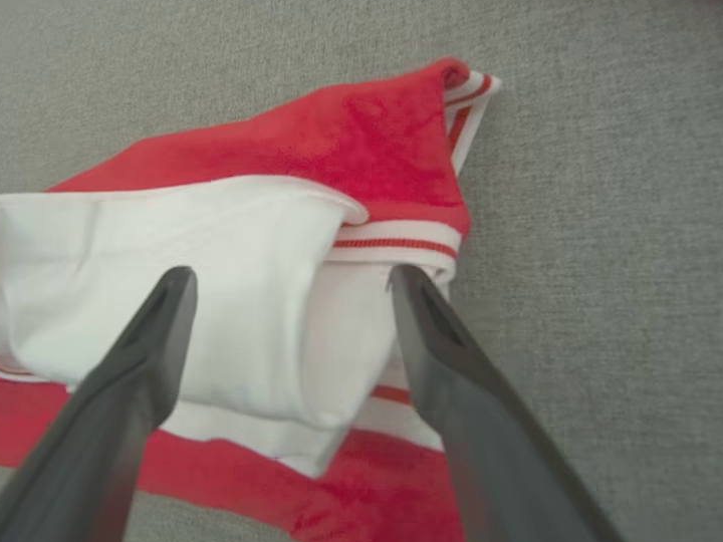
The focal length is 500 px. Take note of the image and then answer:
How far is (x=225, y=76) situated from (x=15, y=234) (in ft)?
0.344

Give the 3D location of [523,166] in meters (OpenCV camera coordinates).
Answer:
(0.046, -0.030, 0.148)

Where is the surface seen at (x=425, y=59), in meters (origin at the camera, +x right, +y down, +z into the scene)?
(0.021, -0.069, 0.163)

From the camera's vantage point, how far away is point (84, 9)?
0.849 feet

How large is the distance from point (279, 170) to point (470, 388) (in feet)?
0.304

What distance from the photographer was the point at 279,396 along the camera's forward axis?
0.110m

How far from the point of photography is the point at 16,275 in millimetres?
126

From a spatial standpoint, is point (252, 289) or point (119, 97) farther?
point (119, 97)

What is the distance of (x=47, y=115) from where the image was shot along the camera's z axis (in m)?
0.245

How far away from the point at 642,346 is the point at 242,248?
0.325 feet

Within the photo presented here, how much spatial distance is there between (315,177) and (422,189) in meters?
0.031

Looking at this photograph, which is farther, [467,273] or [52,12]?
[52,12]

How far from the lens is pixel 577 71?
0.148 meters

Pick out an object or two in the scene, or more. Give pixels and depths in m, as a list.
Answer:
- white fabric [155, 253]: 0.123 m

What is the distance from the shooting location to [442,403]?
0.276ft

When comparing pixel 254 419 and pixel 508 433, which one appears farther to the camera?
pixel 254 419

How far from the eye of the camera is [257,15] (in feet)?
0.631

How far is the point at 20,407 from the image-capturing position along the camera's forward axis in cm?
19.9
